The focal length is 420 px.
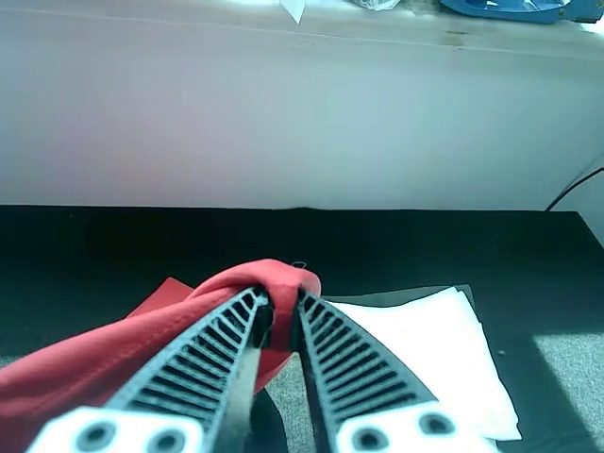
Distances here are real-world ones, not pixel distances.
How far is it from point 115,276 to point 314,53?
30.8cm

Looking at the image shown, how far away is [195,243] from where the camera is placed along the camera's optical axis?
497mm

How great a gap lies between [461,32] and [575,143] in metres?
0.223

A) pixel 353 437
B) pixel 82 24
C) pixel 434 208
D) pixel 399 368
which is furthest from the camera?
pixel 434 208

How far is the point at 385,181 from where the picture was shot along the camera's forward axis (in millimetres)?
524

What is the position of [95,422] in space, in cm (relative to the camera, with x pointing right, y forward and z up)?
(-3.8, 7.4, -3.4)

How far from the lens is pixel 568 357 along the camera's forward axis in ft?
1.483

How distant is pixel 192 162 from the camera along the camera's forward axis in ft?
1.571

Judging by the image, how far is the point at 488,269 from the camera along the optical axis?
51.8 centimetres

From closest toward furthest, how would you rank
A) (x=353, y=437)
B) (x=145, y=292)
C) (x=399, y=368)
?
1. (x=353, y=437)
2. (x=399, y=368)
3. (x=145, y=292)

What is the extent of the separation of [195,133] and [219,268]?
0.149 meters

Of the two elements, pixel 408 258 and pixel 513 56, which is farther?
pixel 408 258

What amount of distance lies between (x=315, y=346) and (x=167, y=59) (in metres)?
0.353

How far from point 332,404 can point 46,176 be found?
0.500 meters

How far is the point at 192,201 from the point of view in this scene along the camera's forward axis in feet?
1.728

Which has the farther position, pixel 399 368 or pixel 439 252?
pixel 439 252

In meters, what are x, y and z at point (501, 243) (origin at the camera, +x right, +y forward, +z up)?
(0.244, 0.548, -0.022)

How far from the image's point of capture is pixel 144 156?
0.466 m

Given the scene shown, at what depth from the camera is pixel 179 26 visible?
35.9 cm

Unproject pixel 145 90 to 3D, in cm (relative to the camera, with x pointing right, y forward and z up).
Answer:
(-15.7, 40.5, 13.0)

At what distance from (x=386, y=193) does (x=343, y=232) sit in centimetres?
7.5

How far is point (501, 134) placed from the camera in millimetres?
477
